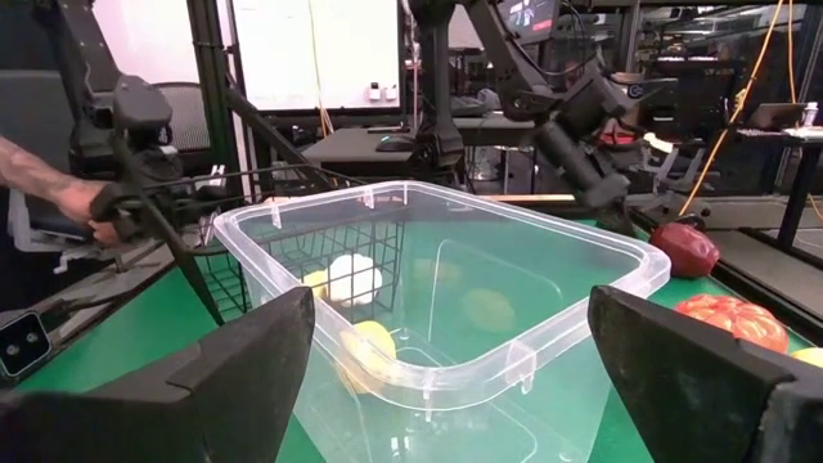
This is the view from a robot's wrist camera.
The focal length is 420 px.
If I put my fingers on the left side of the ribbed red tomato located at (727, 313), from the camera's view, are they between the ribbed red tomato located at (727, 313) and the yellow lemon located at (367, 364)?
yes
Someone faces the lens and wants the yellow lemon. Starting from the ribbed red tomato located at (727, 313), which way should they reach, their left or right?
right
